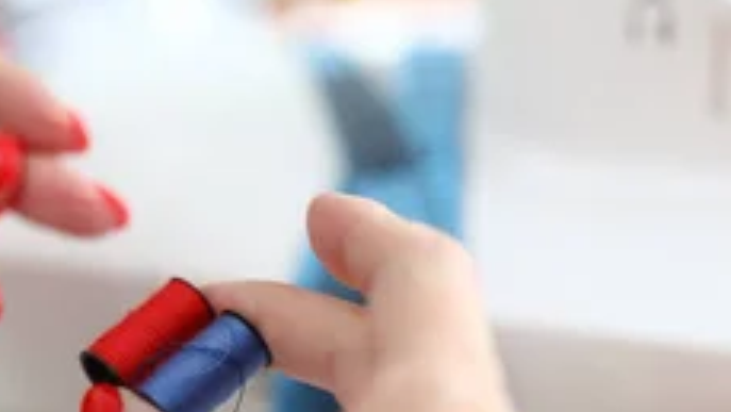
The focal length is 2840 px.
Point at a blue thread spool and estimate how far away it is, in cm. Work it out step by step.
Pixel: (205, 372)
Edges: (158, 407), (256, 333)
Apparent span = sqrt((256 - 158)**2 + (407 - 333)**2) = 123 px
True span ~ 2.8 cm
Depth = focal length * true span / apparent span = 2840 * 2.8 / 123 = 64.7 cm
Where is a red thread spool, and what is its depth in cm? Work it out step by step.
Pixel: (148, 333)
Edges: (87, 375), (202, 295)
Apparent span = sqrt((202 - 87)**2 + (375 - 295)**2) = 140 px
True span ~ 3.2 cm
Depth = focal length * true span / apparent span = 2840 * 3.2 / 140 = 64.9 cm
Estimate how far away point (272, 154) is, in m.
0.943
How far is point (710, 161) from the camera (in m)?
0.879
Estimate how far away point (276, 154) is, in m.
0.943
